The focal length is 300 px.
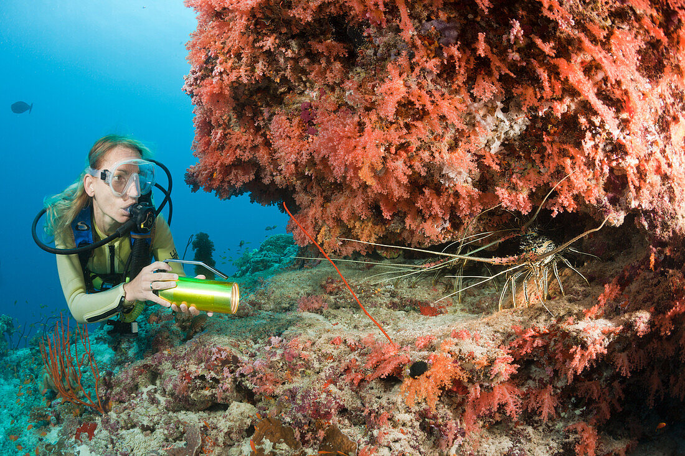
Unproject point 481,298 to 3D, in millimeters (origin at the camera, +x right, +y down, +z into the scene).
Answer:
(1538, 781, 3312)

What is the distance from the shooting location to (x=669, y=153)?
7.02 feet

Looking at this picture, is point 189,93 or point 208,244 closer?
point 189,93

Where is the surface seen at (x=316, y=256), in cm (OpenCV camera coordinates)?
(-47, 52, 539)

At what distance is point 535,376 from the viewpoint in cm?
204

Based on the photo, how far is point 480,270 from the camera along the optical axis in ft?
12.0

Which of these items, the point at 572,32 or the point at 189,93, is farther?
the point at 189,93

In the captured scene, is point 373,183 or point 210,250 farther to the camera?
point 210,250

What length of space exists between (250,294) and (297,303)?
3.02 feet

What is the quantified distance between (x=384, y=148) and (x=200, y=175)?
90.9 inches

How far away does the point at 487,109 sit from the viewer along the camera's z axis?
2387 mm

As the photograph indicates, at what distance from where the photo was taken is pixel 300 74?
9.10ft

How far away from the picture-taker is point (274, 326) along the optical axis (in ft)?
11.0

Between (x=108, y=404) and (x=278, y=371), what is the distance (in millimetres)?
1725

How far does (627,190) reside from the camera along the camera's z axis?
218 centimetres

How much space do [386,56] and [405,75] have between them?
9.9 inches

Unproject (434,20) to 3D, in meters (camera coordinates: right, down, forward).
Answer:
(0.68, -1.54, 2.21)

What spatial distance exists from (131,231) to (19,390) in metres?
2.42

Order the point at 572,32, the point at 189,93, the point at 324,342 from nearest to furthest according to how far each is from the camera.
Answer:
1. the point at 572,32
2. the point at 324,342
3. the point at 189,93

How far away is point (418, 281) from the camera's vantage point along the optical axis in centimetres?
394

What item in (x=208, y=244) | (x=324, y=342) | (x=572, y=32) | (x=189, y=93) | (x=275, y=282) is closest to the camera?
(x=572, y=32)

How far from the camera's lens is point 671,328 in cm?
182

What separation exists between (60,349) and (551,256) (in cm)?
519
